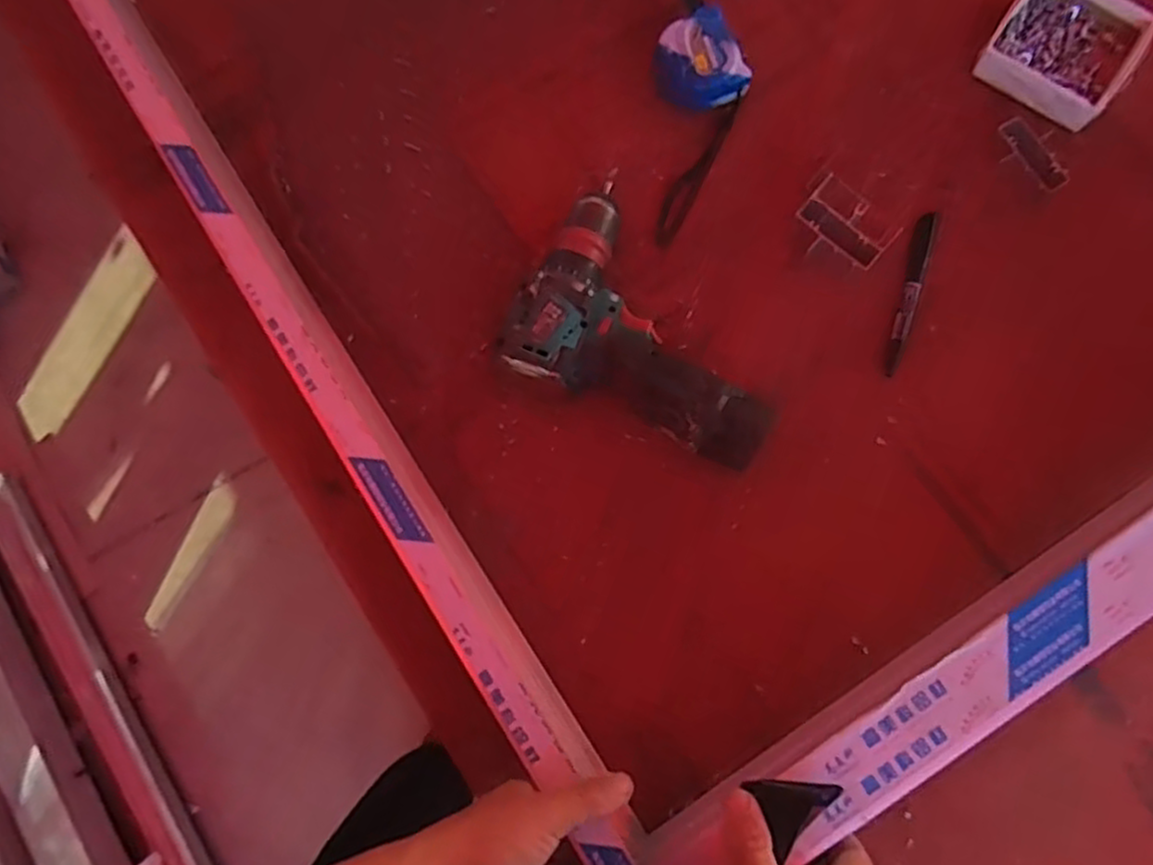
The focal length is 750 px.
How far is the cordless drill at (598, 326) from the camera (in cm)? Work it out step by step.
Opposite edges: (526, 279), (769, 433)
True size ≈ 20.9 cm
Size in pixels = √((769 − 526)² + (433 − 279)²) = 288 px
Depth = focal length × true size / size in pixels = 750 × 20.9 / 288 = 54.4 cm
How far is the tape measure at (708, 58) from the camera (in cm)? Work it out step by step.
Opposite edges: (677, 19), (723, 107)
True size ≈ 8.0 cm
Size in pixels = √((723 − 677)² + (107 − 19)²) = 99 px
Depth = focal length × true size / size in pixels = 750 × 8.0 / 99 = 60.6 cm
